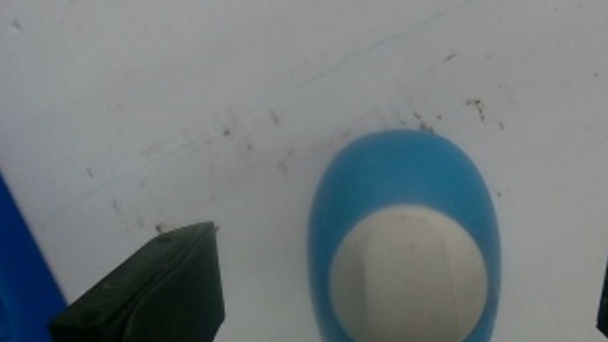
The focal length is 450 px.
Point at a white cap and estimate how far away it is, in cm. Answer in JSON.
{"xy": [407, 275], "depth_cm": 8.6}
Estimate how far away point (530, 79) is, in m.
0.268
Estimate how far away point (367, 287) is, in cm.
8.6
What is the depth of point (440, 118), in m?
0.273
